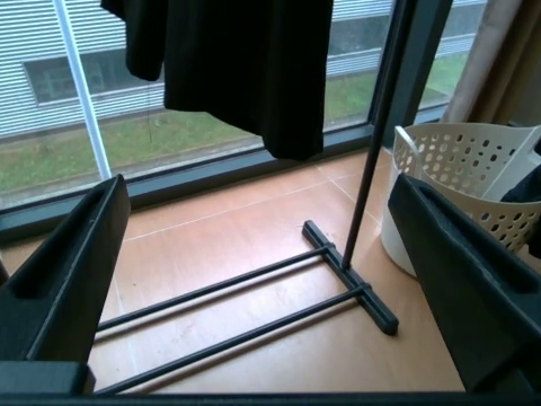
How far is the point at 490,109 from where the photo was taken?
1327 millimetres

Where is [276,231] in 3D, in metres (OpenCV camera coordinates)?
(0.015, 0.083, 1.072)

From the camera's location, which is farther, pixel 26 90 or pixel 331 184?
pixel 331 184

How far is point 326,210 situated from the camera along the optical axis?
3.820 feet

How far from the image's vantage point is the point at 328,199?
1211 millimetres

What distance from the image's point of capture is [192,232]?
103.6 cm

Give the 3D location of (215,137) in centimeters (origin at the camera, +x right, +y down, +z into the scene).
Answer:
(-17.8, -21.3, 117.8)

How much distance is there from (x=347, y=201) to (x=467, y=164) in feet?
1.13

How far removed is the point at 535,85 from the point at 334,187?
819 mm

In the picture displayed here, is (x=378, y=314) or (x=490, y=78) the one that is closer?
(x=378, y=314)

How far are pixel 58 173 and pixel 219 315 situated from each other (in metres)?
0.62

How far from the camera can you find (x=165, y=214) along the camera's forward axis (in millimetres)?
1085

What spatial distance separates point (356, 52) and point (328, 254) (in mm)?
720

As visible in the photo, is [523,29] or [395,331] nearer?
[395,331]

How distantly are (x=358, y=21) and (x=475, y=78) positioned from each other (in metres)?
0.43

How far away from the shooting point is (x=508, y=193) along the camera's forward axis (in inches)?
36.65

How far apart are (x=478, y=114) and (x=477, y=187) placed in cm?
39.9

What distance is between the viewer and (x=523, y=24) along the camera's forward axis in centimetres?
118.2

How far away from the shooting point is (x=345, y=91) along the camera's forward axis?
1345 mm

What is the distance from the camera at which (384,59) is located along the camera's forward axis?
53.43 inches

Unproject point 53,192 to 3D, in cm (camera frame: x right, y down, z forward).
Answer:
(-63.4, -3.1, 101.5)
